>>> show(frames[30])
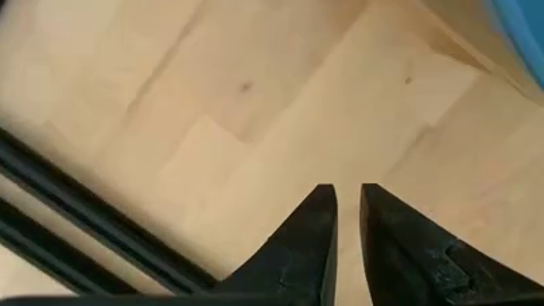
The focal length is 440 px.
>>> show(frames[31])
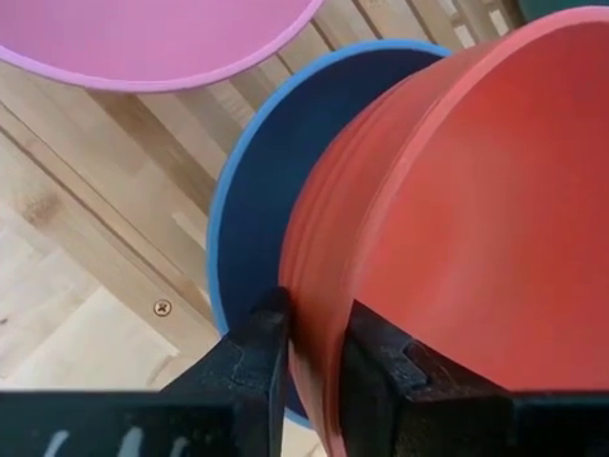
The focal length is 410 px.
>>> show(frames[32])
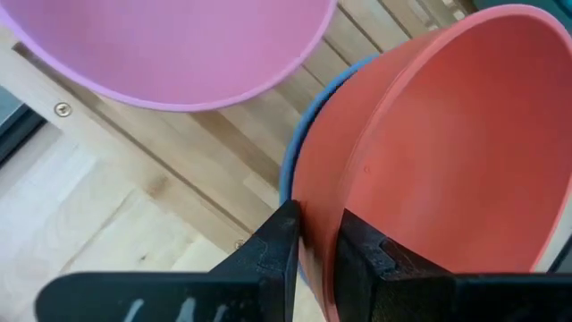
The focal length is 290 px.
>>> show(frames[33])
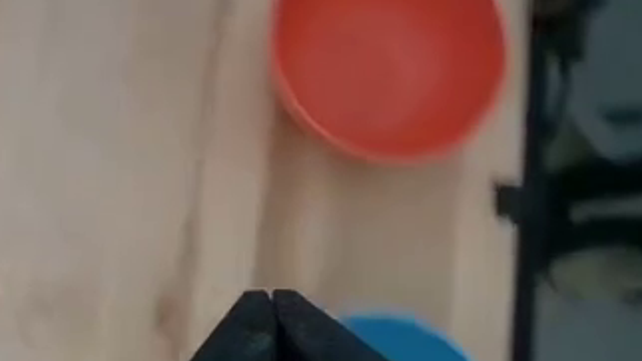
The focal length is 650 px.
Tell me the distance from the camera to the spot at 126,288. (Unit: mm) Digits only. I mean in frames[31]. 185
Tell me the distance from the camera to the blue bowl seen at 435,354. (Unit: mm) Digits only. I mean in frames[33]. 379
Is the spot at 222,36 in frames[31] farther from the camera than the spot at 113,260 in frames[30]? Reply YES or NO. NO
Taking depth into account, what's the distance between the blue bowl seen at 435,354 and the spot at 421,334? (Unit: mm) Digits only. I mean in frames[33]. 16
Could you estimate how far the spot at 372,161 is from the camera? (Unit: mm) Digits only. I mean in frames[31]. 82
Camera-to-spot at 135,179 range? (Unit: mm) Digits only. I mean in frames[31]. 181
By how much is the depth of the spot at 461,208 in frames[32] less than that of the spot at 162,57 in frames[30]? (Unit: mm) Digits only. 158
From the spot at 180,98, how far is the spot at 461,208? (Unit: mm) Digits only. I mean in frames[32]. 164
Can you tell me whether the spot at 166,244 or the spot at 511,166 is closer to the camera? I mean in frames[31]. spot at 511,166
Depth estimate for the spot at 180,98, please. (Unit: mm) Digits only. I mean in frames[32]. 126
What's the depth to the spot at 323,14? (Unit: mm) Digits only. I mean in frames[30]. 299
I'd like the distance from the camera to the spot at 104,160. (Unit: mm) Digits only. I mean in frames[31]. 174
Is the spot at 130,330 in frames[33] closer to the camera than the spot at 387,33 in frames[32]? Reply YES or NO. NO
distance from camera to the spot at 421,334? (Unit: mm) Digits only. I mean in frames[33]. 373
